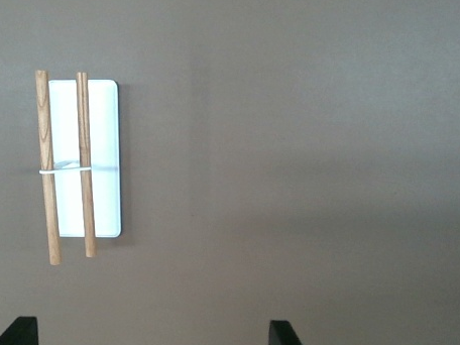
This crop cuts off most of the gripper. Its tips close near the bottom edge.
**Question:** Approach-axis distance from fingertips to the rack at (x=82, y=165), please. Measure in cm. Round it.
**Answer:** About 34 cm

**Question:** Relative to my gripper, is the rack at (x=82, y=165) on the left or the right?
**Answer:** Left

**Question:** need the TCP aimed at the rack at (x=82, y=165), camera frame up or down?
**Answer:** Up

